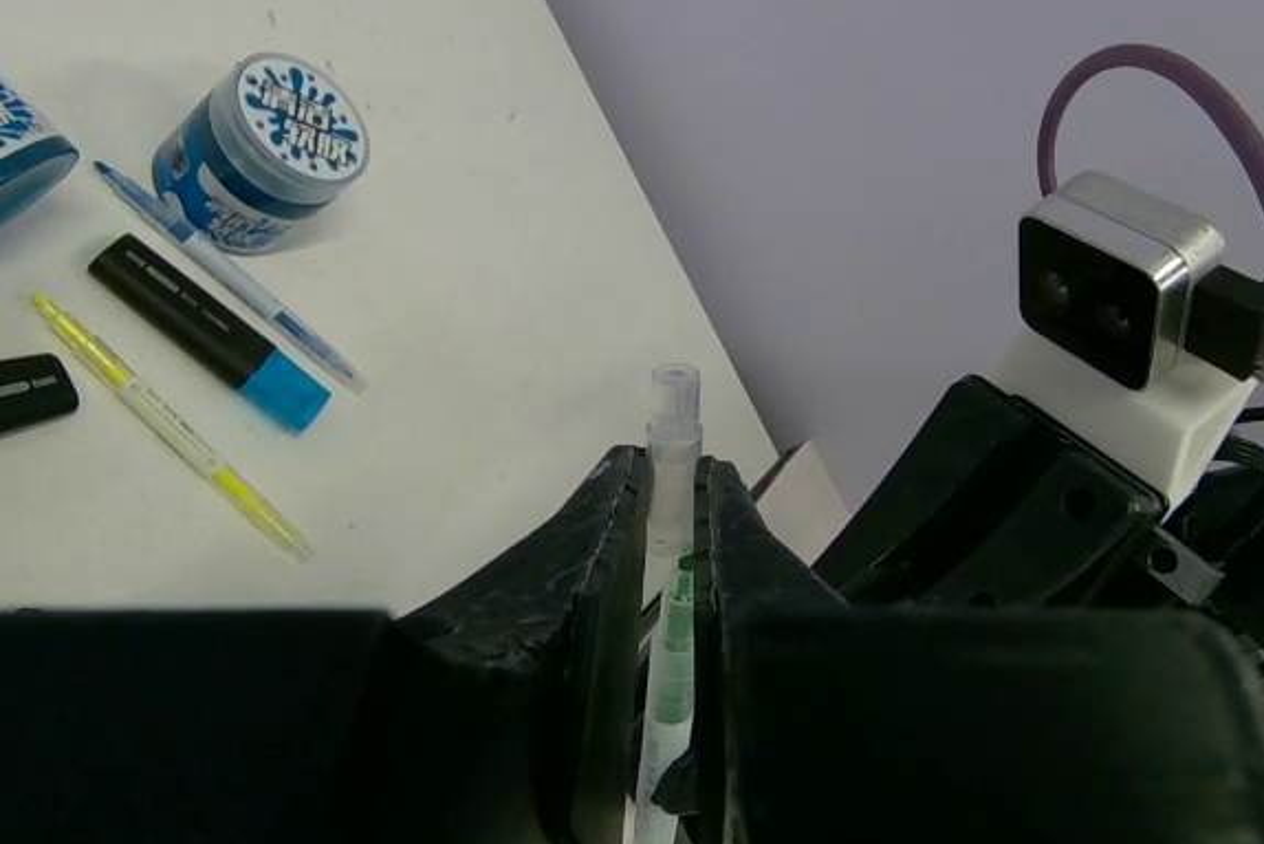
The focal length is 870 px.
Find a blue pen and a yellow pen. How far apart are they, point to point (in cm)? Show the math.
Blue pen: at (155, 210), depth ~ 36.7 cm
Yellow pen: at (159, 415), depth ~ 33.9 cm
Gap across the image ~ 8.9 cm
Depth gap = 36.7 - 33.9 = 2.8 cm
Straight-line distance = sqrt(gap across the image**2 + depth gap**2) = sqrt(8.9**2 + 2.8**2) = 9.3 cm
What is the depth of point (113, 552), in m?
0.312
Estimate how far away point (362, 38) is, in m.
0.520
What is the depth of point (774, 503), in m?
0.694
